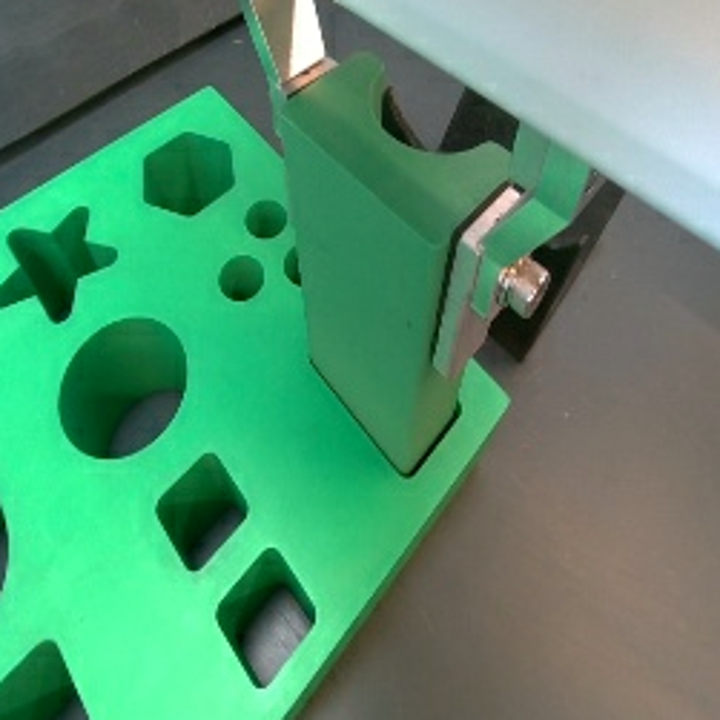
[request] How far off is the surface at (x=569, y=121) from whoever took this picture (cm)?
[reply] around 6.9 centimeters
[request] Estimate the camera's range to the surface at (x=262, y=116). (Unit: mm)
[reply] around 343 millimeters
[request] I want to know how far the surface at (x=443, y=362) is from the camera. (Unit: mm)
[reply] around 131 millimeters
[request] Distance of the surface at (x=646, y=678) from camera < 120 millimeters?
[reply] no
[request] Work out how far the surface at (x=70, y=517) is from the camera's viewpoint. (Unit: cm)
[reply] around 16.1 centimeters
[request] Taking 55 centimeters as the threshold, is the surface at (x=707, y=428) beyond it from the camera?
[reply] no
